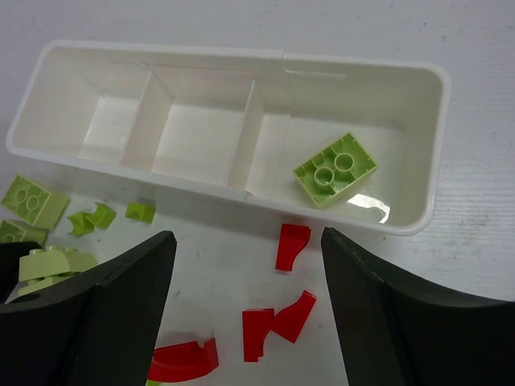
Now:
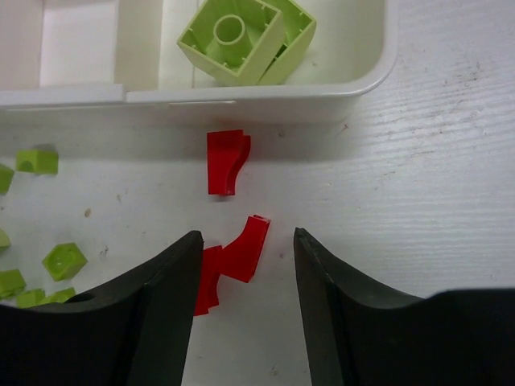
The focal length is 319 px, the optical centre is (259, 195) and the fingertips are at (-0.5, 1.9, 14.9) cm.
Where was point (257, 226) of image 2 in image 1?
[307, 300]
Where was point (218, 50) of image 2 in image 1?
[310, 183]
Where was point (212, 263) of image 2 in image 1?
[264, 321]
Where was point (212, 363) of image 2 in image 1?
out of view
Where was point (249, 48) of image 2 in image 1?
[331, 192]
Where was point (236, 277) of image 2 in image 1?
[285, 337]
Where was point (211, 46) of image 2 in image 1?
[306, 178]
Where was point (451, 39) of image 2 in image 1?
[469, 193]
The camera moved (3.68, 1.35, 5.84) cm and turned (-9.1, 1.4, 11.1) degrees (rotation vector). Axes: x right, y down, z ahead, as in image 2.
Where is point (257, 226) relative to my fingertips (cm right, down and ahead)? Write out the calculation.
In image 1: (307, 300)
Lens distortion: small
With the camera's turn undone = (307, 300) rotated by (9.1, -1.4, -11.1) degrees = (311, 236)
Parallax in x = 311 − 257 = 54 px
Pixels from centre = 311 − 259 = 52 px
Depth = (focal length × move right − pixels from centre × move ahead) ÷ parallax = (319 × 3.68 − 52 × 5.84) ÷ 54 = (1173.92 − 303.68) ÷ 54 = 870.24 ÷ 54 = 16.1 cm
Right of the camera = (x − centre x) × depth ÷ focal length = (257 − 259) × 16.1 ÷ 319 = -0.1 cm
Down from the camera = (y − centre y) × depth ÷ focal length = (226 − 195) × 16.1 ÷ 319 = 1.6 cm
From the fingertips = (right, down, depth) − fingertips = (-0.1, 1.6, 16.1) − (-0.5, 1.9, 14.9) = (0.4, -0.3, 1.2) cm
If I closed now, would that point be between the fingertips? maybe
